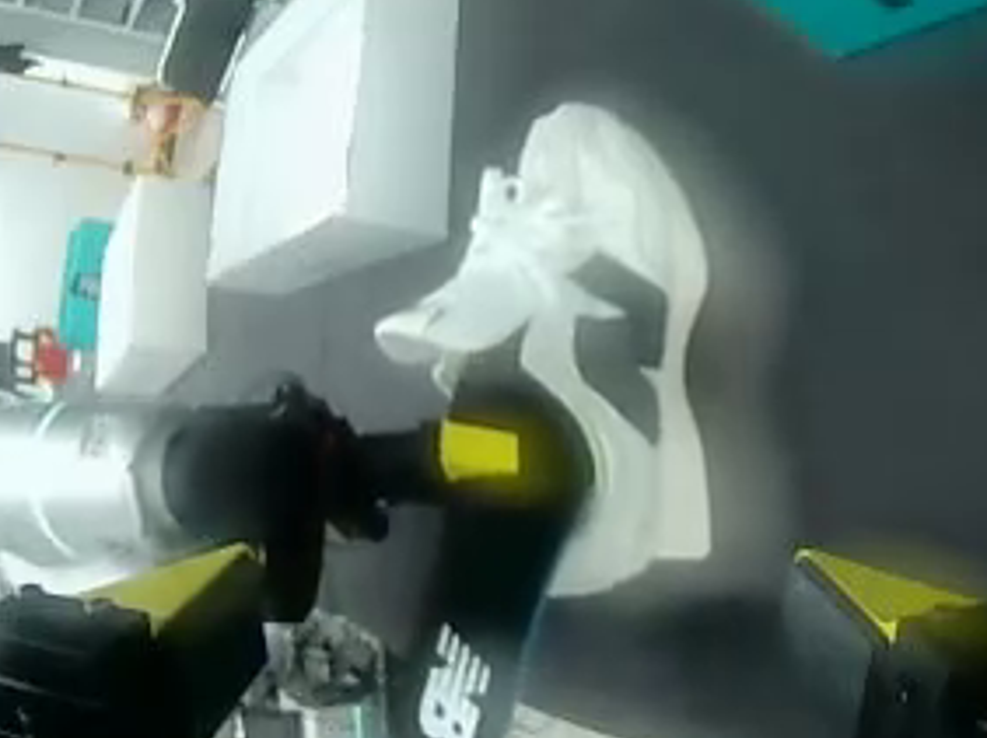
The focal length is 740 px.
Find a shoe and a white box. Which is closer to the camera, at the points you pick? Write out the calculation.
Shoe: pixel (582, 260), depth ~ 39.8 cm
White box: pixel (341, 96), depth ~ 59.0 cm
Depths: 39.8 < 59.0
Answer: shoe
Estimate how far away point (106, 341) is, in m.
1.239
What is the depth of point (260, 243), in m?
0.691
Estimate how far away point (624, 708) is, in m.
0.414
